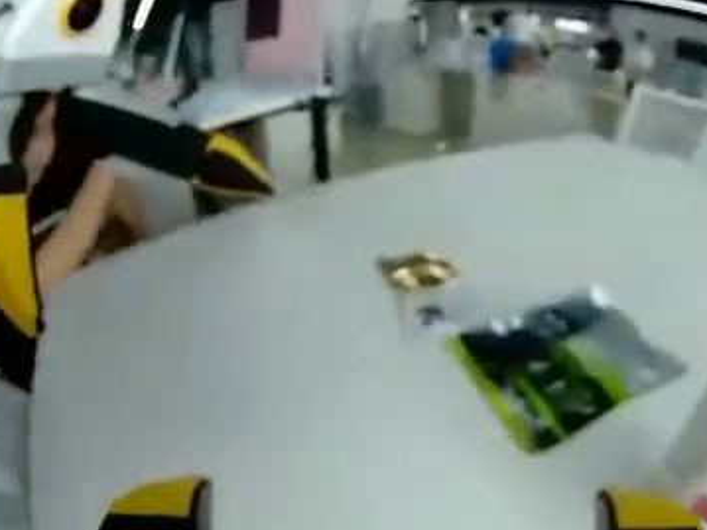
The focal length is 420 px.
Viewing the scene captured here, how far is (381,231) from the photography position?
1.556 feet

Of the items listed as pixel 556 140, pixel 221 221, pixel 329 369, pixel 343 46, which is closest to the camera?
pixel 329 369

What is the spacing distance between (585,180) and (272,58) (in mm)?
595

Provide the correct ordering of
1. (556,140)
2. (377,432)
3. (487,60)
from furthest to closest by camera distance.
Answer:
(487,60) > (556,140) > (377,432)

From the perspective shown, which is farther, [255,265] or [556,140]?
[556,140]

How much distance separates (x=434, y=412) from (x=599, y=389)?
0.383 feet

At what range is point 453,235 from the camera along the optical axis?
455 mm

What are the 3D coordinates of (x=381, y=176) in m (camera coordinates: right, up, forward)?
(0.042, 0.140, 0.650)

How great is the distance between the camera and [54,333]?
0.353 meters

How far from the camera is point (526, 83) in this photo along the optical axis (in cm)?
233.7

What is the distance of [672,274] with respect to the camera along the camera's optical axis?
0.355m

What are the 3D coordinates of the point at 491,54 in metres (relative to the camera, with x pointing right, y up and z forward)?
(0.936, 1.539, 2.620)

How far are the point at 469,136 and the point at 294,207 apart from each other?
265.1cm

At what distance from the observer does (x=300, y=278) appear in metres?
0.397

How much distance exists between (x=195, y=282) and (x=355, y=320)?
183 millimetres

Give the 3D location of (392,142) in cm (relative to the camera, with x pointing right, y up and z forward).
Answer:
(31.6, 104.0, 344.1)

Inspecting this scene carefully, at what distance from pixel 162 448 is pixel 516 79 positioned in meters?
2.766

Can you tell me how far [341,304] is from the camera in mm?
357

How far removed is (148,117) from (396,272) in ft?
0.849

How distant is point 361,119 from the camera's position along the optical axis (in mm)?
3926

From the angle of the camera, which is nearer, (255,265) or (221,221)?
(255,265)

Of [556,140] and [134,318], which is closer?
[134,318]

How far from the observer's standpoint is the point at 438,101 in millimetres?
3257
